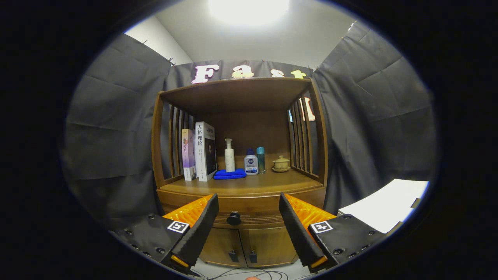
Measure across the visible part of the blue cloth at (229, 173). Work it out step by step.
Real size ≈ 12.5 cm
Edge pixels: (215, 175), (245, 172)
Size in the image = √((245 - 215)² + (175 - 172)²) = 30 px
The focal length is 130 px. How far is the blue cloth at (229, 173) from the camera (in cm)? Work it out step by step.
Depth = focal length · real size / size in the image = 130 · 12.5 / 30 = 54.2 cm
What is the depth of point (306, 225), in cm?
7.2
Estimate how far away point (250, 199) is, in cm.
31.5
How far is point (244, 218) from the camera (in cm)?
31.1
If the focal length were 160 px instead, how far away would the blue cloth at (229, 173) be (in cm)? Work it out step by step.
Depth = focal length · real size / size in the image = 160 · 12.5 / 30 = 66.7 cm
